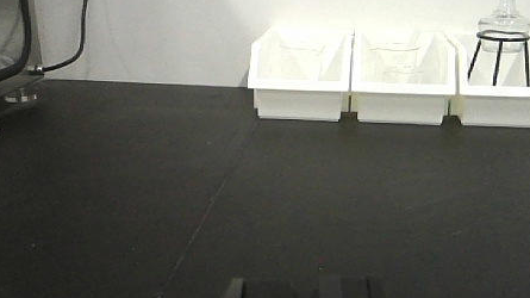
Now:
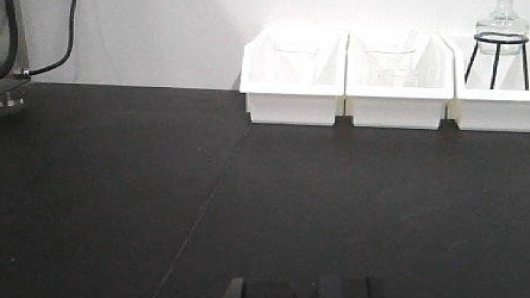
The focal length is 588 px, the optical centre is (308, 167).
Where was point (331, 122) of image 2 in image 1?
[337, 117]
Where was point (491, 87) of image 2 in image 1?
[493, 84]
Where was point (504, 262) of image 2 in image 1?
[503, 250]
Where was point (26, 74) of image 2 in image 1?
[40, 70]
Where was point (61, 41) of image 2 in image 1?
[73, 38]
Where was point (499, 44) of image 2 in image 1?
[501, 42]
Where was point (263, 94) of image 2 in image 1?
[270, 90]
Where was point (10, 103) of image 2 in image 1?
[23, 98]
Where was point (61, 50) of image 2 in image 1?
[73, 48]
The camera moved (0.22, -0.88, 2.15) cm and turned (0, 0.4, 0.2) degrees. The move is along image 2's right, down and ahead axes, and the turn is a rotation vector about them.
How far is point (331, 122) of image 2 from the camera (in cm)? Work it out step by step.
Match in image 1: (337, 117)
Lens distortion: small
With the camera's turn undone = (337, 117) rotated by (0, -0.4, -0.2) degrees = (333, 117)
Shift in y = 117 − 122 = -5 px, too small to triangulate
Estimated depth ≈ 88.6 cm
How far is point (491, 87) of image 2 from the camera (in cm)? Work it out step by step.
Match in image 1: (493, 84)
Lens distortion: small
With the camera's turn undone = (493, 84) rotated by (0, -0.4, -0.2) degrees = (488, 84)
Shift in x = 488 − 491 = -3 px, too small to triangulate
Estimated depth ≈ 89.5 cm
